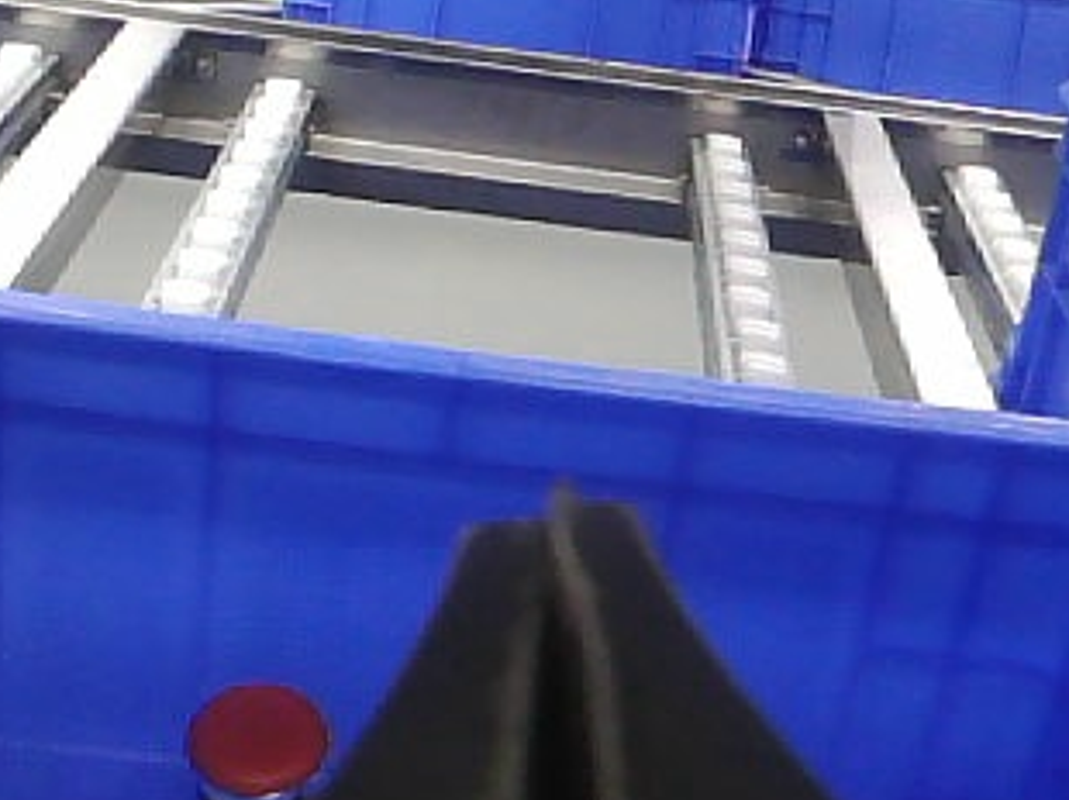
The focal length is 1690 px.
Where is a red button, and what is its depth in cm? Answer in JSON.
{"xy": [256, 736], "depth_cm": 46.7}
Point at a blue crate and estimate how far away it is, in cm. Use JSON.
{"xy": [877, 18], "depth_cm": 188.1}
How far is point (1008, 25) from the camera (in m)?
1.884
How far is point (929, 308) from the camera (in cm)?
90.1
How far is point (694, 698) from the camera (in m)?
0.088
